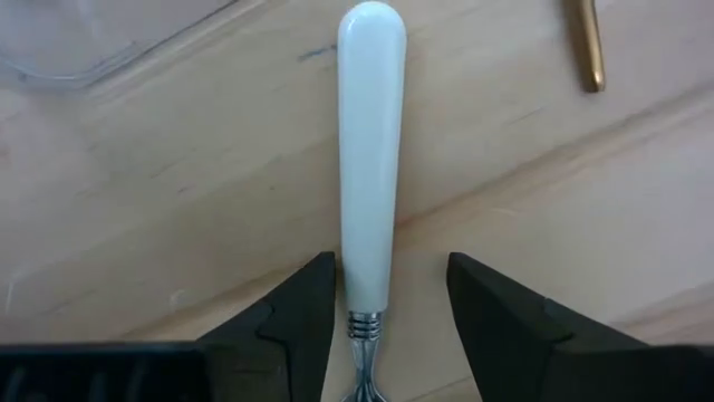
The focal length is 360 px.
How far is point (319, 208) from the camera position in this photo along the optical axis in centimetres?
10.9

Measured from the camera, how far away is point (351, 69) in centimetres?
9.0

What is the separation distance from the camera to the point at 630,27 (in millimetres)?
101

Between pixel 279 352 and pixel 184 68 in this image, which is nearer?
pixel 279 352

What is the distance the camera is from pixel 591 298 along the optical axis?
0.370 ft

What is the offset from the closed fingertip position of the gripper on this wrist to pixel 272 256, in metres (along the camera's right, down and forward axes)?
(-0.037, -0.003, 0.001)

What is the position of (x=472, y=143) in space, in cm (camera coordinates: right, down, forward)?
(3.3, -1.8, 10.6)

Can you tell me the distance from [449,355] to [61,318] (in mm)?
125

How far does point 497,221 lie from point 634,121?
49mm

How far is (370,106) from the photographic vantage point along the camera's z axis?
3.62 inches

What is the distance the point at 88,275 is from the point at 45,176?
0.03 m

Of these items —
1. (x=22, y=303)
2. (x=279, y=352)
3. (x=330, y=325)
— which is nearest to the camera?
(x=279, y=352)

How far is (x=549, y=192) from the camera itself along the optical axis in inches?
4.25

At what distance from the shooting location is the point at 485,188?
108 millimetres

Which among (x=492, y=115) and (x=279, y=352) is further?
(x=492, y=115)

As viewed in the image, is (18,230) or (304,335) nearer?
(304,335)

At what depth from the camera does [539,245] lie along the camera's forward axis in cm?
11.0

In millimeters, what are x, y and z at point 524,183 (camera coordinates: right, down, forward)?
(49, -6, 108)

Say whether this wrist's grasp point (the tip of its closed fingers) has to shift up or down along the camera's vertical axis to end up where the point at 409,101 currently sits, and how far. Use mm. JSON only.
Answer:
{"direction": "up", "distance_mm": 49}

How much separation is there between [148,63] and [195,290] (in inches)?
2.71

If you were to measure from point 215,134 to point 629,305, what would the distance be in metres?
0.14

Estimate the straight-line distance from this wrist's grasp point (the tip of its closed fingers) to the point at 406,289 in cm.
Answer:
0.9

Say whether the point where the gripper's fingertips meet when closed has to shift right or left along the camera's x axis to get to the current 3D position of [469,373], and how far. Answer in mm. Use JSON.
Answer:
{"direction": "right", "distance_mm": 25}

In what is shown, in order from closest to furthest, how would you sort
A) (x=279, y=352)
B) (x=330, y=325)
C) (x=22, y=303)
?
(x=279, y=352), (x=330, y=325), (x=22, y=303)

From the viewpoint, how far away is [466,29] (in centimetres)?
10.1

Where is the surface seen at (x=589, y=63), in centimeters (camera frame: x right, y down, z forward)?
(6.2, -3.8, 9.7)

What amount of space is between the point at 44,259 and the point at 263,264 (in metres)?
0.07
